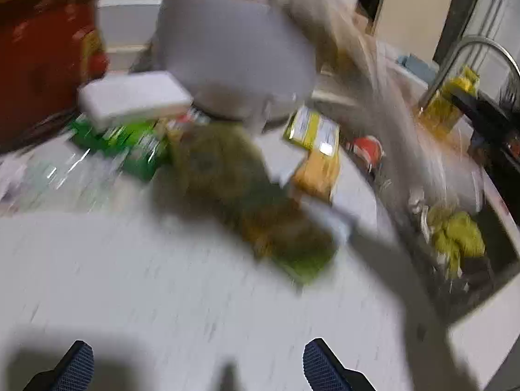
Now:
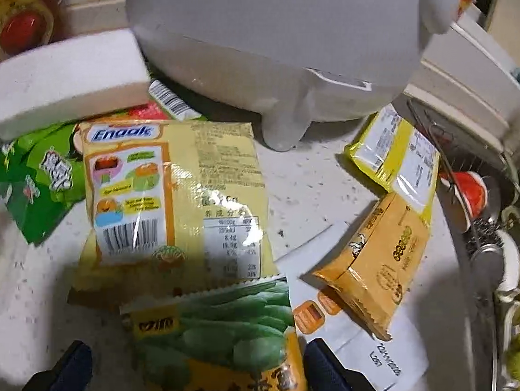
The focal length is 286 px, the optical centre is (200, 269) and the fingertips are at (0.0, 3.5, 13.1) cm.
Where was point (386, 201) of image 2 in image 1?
[312, 152]
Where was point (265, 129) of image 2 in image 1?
[244, 126]
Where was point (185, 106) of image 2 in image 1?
[203, 115]
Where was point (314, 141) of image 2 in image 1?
[268, 131]
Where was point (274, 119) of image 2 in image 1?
[250, 120]
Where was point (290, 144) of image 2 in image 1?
[258, 133]
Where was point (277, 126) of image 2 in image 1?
[251, 124]
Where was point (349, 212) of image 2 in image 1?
[295, 160]
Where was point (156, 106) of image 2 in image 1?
[188, 115]
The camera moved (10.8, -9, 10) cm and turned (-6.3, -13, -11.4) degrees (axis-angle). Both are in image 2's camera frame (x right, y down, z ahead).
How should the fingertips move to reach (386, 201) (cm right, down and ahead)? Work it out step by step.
Match in image 1: (312, 152)
Lens distortion: too large to triangulate
Estimated depth ≈ 14.0 cm
Right of the camera ≈ 11.1 cm
Down from the camera ≈ -4.0 cm
From the fingertips = (right, down, depth) - fingertips = (11.1, -4.0, 14.0) - (0.0, 3.5, 13.1) = (11.1, -7.5, 0.9) cm
Between the fingers? no
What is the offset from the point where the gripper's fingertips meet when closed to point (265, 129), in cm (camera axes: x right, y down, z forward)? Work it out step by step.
Match in image 1: (244, 126)
Lens distortion: too large to triangulate
Estimated depth ≈ 15.9 cm
Right of the camera ≈ 4.0 cm
Down from the camera ≈ -8.7 cm
From the fingertips = (right, down, depth) - fingertips = (4.0, -8.7, 15.9) - (0.0, 3.5, 13.1) = (4.0, -12.2, 2.8) cm
Between the fingers? no
